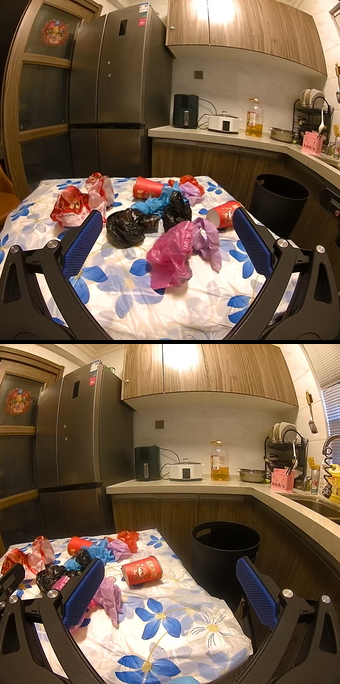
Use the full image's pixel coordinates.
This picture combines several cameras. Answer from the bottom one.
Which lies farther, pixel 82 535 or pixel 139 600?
pixel 82 535

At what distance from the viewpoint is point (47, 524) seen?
3.774 feet

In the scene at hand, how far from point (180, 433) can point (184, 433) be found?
0.132 ft

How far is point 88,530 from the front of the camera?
107.0 cm

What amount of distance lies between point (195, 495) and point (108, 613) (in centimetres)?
85.0

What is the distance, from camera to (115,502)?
1111 millimetres

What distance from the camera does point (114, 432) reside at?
110.5 cm

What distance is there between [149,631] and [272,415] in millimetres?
1871

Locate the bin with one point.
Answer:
[225,550]

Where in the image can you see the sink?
(327, 507)

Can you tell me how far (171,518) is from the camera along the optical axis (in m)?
1.073

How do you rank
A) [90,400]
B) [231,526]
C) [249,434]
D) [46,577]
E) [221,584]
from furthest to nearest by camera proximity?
[249,434]
[90,400]
[231,526]
[221,584]
[46,577]

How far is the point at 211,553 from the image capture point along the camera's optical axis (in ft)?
1.312

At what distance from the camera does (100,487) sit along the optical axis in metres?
1.011

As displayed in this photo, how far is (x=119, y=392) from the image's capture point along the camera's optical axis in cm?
105.0

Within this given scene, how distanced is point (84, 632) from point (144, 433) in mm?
1614

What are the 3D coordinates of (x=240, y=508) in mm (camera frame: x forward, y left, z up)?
(977, -458, 37)

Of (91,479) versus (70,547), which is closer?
(70,547)

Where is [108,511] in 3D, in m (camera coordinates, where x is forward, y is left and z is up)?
(1.108, 0.444, 0.020)
